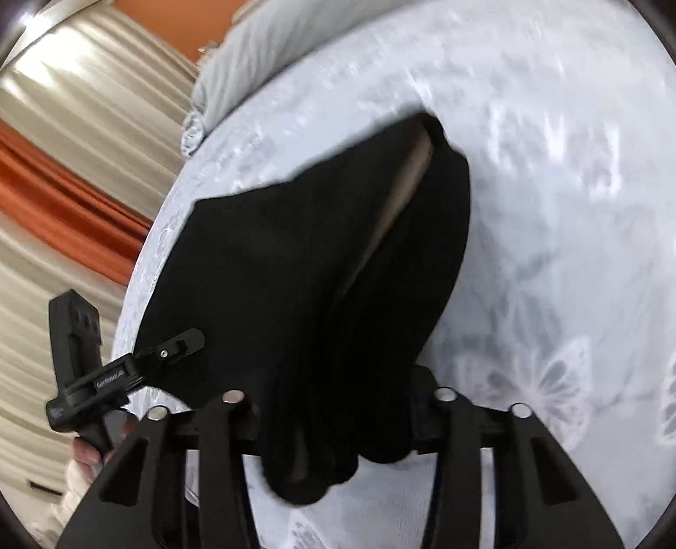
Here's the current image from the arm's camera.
Checking: how far is the bedspread at column 556, row 210 from my camera right now, in m? Roughly 0.115 m.
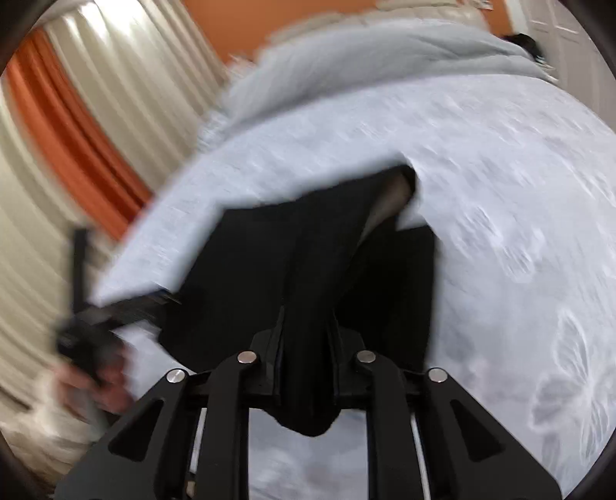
Checking: how far is the point at column 125, row 136 from my camera right now, in m? Roughly 1.103 m.
